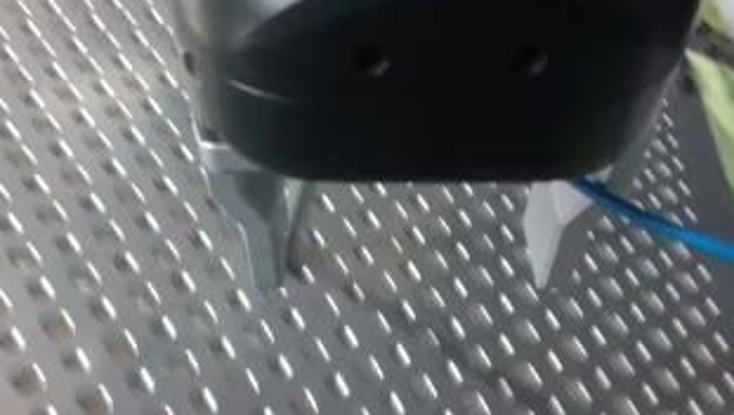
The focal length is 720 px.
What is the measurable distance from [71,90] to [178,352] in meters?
0.129

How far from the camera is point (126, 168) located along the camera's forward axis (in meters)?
0.275

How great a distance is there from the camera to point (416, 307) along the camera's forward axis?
0.273 meters

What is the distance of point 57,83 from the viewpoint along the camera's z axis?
294 mm

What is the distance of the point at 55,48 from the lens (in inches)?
12.08

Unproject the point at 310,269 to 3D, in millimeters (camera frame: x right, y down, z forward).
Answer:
(-21, 24, 269)

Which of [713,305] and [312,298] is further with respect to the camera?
[713,305]

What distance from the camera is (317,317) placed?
0.256 metres

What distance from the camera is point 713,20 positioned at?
0.548m

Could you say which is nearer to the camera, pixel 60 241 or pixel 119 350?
pixel 119 350

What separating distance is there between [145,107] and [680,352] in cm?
24.7

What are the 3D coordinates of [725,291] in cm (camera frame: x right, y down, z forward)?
(16.7, 3.9, 33.6)

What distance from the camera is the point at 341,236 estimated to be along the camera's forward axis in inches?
11.23

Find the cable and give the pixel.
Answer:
(699, 239)

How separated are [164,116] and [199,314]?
0.098 meters

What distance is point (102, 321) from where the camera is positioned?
0.750 feet

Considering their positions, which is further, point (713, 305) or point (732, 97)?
point (732, 97)

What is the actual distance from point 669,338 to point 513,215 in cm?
8.3
